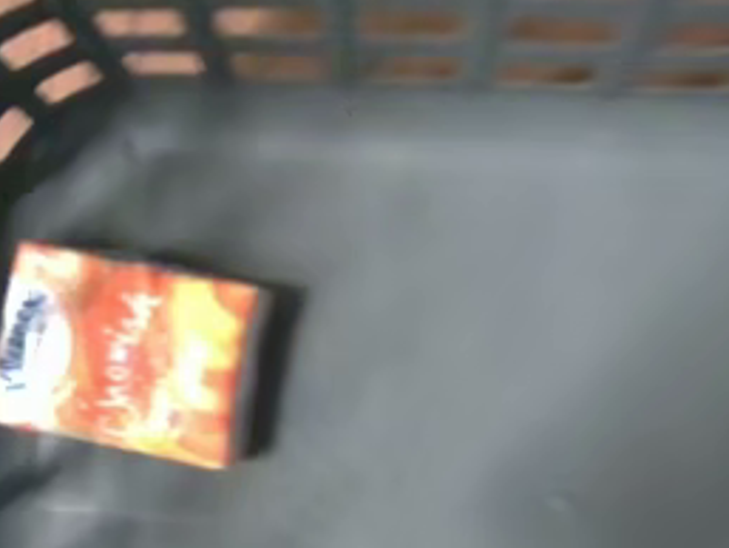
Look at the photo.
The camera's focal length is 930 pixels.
The orange-red packet near (129, 333) appears at a camera distance of ten inches.
Measured across, the orange-red packet near (129, 333) comes to two inches.
